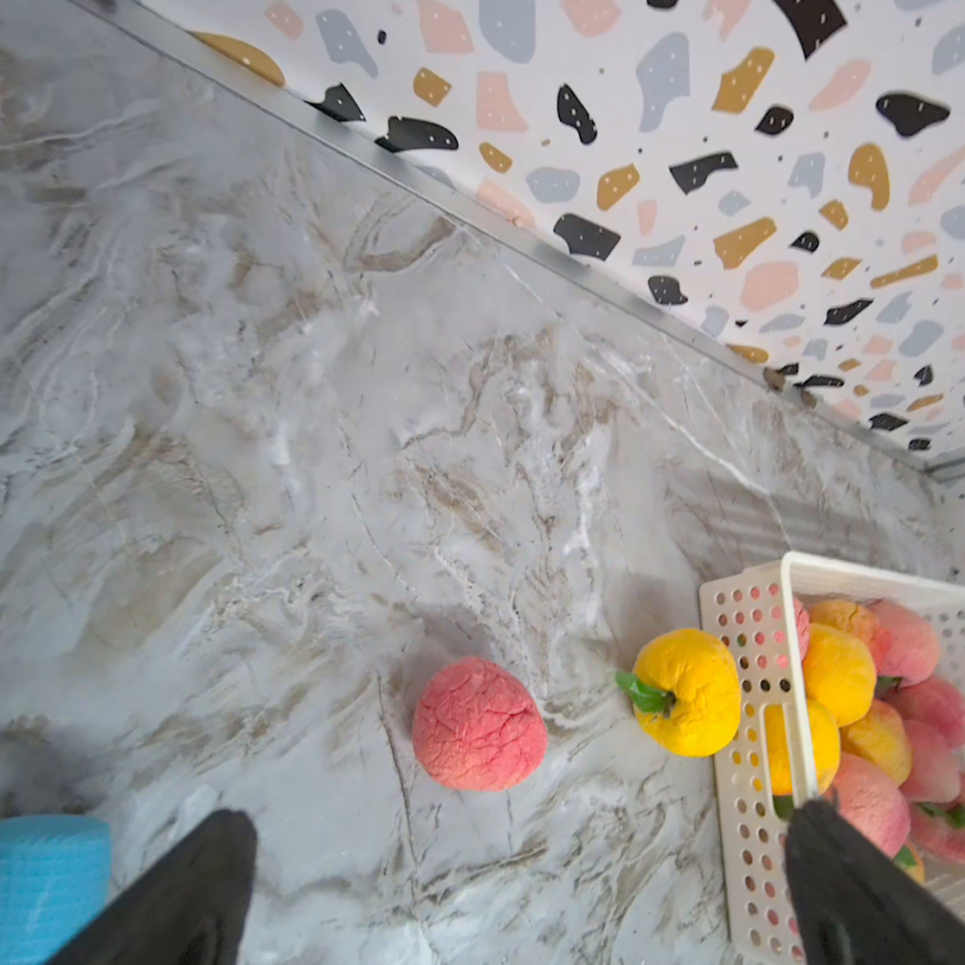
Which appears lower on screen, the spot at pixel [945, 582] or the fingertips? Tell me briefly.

The fingertips are lower in the photo.

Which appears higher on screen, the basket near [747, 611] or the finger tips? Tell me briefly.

In the shot, the basket near [747, 611] appears higher than the finger tips.

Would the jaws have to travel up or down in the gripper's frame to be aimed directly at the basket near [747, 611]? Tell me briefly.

It's down in the gripper's frame.

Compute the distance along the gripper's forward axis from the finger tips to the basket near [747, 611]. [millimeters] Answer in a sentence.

The forward distance from the fingertips along the gripper's axis to the basket is 272 millimeters.

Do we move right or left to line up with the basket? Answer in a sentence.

In this image, the basket sits on the gripper's right.

